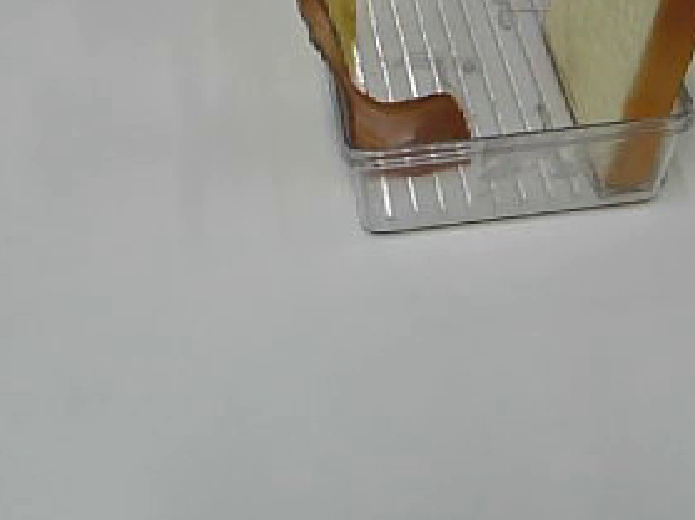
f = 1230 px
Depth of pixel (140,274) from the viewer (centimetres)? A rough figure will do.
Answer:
approx. 47cm
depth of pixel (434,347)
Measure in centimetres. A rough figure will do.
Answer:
approx. 44cm
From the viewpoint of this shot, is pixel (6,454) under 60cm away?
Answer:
yes
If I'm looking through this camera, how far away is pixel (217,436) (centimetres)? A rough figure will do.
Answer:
approx. 42cm
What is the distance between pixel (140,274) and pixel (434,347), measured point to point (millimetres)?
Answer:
approx. 116mm
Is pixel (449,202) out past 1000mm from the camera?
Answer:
no
